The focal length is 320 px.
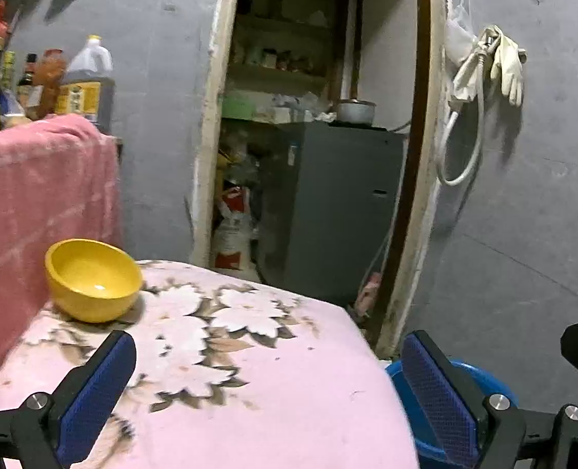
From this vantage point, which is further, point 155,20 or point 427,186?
point 427,186

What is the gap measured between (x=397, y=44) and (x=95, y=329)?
172.4 cm

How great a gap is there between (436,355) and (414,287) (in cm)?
107.3

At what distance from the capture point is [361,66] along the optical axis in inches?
70.55

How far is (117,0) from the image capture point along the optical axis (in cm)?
58.9

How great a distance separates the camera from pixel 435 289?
1.079m

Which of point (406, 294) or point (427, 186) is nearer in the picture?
point (427, 186)

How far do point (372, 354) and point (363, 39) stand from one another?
1978 mm

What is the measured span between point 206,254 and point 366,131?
2.743ft

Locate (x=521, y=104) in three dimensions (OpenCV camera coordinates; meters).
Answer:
(0.686, -0.380, 0.682)

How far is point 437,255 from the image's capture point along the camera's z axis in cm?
104.7

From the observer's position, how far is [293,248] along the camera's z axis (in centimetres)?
132.2

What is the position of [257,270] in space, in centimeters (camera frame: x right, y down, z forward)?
(-18.0, 20.3, 180.0)

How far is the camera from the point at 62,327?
29.9 centimetres

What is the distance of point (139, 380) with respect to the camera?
28.4 centimetres

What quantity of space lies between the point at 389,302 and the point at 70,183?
1072mm

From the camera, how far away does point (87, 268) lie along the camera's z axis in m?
0.402

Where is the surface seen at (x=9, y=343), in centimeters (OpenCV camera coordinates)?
(-32.6, 12.7, 24.5)

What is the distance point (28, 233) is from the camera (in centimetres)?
29.8

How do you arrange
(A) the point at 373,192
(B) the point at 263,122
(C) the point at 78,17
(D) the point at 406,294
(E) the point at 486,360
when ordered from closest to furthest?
1. (C) the point at 78,17
2. (E) the point at 486,360
3. (D) the point at 406,294
4. (A) the point at 373,192
5. (B) the point at 263,122

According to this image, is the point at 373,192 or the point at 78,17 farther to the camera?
the point at 373,192

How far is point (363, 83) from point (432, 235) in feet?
3.948

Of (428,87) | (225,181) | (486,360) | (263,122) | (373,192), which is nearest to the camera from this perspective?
(486,360)
